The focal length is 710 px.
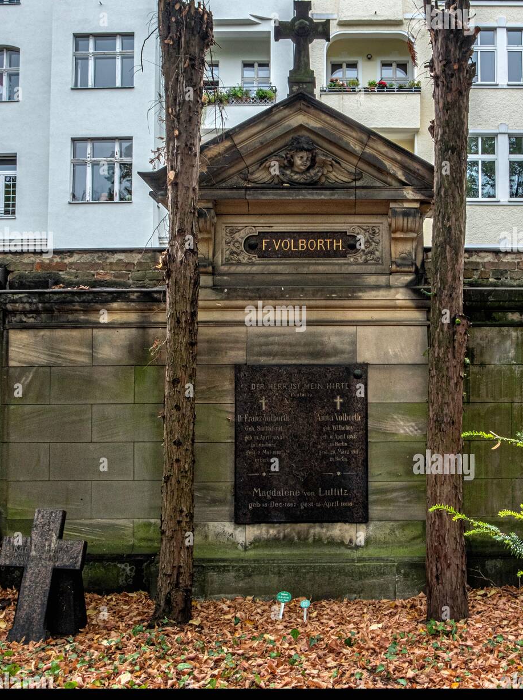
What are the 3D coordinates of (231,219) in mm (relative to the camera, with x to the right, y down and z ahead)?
(-337, -1486, 8049)

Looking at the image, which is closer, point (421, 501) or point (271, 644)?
point (271, 644)

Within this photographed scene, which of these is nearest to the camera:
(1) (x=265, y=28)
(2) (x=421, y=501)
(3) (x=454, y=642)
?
(3) (x=454, y=642)

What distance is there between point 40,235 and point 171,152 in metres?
15.1

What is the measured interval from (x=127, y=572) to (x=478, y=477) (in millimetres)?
4076

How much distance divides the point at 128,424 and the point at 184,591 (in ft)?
7.08

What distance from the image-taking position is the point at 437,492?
661 centimetres

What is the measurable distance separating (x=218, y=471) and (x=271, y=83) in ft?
53.9

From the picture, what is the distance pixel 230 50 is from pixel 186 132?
1688 cm

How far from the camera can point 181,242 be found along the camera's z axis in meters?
6.60

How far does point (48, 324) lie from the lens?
8.15 m

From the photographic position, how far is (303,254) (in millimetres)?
8076

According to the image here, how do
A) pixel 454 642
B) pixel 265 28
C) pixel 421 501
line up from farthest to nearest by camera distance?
pixel 265 28, pixel 421 501, pixel 454 642

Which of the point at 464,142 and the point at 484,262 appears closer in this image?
the point at 464,142

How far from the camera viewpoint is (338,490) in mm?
7828

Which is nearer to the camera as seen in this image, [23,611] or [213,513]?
[23,611]

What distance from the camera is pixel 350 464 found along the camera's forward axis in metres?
7.84

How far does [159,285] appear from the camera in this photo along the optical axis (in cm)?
835

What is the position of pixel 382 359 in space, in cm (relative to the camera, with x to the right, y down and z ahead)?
(137, 11, 795)

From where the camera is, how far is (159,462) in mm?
8032

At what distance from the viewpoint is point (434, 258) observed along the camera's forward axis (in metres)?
6.77

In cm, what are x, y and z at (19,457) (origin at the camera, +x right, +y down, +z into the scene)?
(-275, 122, 811)

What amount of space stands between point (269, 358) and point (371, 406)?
1.25 meters
